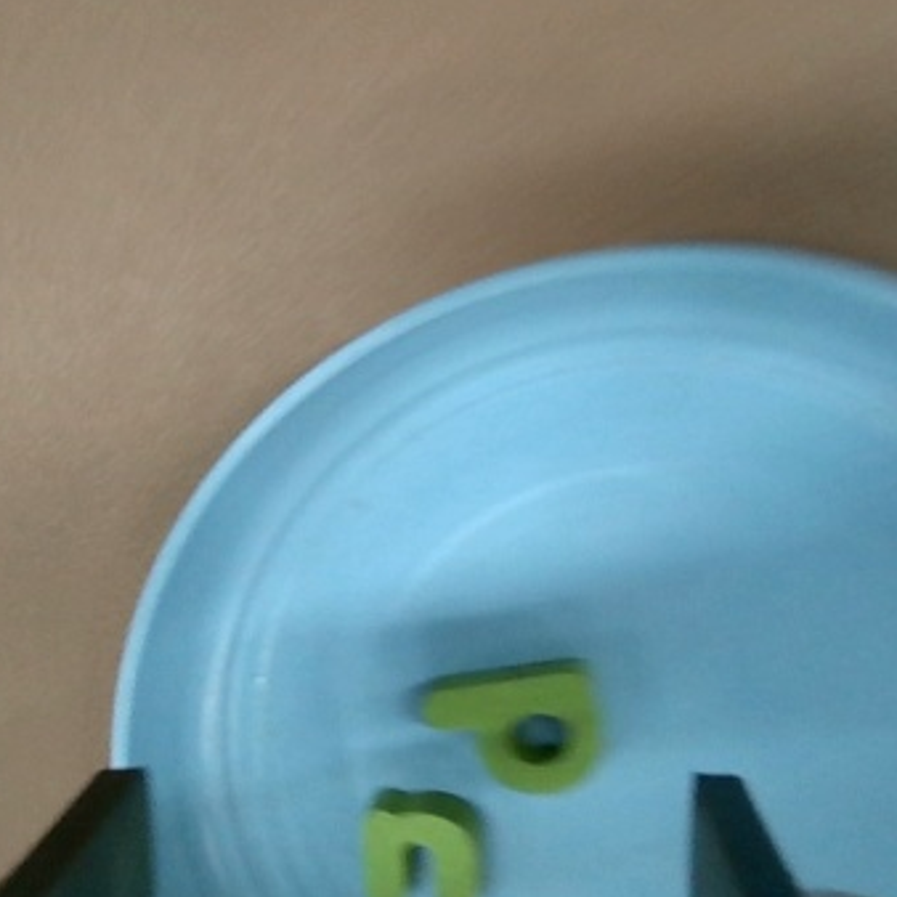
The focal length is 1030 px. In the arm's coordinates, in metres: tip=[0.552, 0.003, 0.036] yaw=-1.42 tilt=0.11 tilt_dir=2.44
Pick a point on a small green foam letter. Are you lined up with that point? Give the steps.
Small green foam letter: pixel (412, 824)
Going straight down, the gripper lands at: (448, 732)
Gap right in the image ≈ -0.007 m
Gap up in the image ≈ -0.016 m
Image right, in the arm's axes = (cos(yaw), sin(yaw)) = (cos(-1.42), sin(-1.42)) = (0.150, -0.989)
Image up, in the arm's axes = (-sin(yaw), cos(yaw)) = (0.989, 0.150)
Move = gap right × image right + gap up × image up = -0.007 × (0.150, -0.989) + (-0.016) × (0.989, 0.150) = (-0.017, 0.005) m
Target = tip + move = (0.552, 0.003) + (-0.017, 0.005) = (0.535, 0.008) m
Distance to move = √((-0.017)² + 0.005²) = 0.018 m
Lined up (within 0.02 m)? 0.018 < 0.02, so yes
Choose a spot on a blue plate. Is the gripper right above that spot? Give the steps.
Blue plate: pixel (866, 566)
Going straight down, the gripper lands at: (448, 732)
Gap right in the image ≈ 0.078 m
Gap up in the image ≈ 0.035 m
Image right, in the arm's axes = (cos(yaw), sin(yaw)) = (cos(-1.42), sin(-1.42)) = (0.150, -0.989)
Image up, in the arm's axes = (-sin(yaw), cos(yaw)) = (0.989, 0.150)
Move = gap right × image right + gap up × image up = 0.078 × (0.150, -0.989) + 0.035 × (0.989, 0.150) = (0.046, -0.072) m
Target = tip + move = (0.552, 0.003) + (0.046, -0.072) = (0.598, -0.069) m
Distance to move = √(0.046² + (-0.072)²) = 0.085 m
Lined up (within 0.02 m)? 0.085 ≥ 0.02, so no
